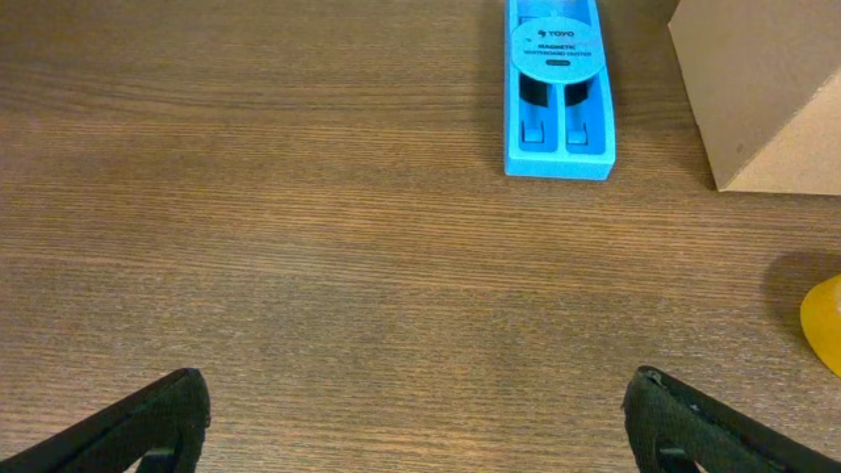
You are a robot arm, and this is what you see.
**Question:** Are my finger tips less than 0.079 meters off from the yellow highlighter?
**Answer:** no

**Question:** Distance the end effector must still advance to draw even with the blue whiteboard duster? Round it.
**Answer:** The blue whiteboard duster: 0.16 meters.

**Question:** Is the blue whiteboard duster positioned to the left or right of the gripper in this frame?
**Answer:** Right, that's it.

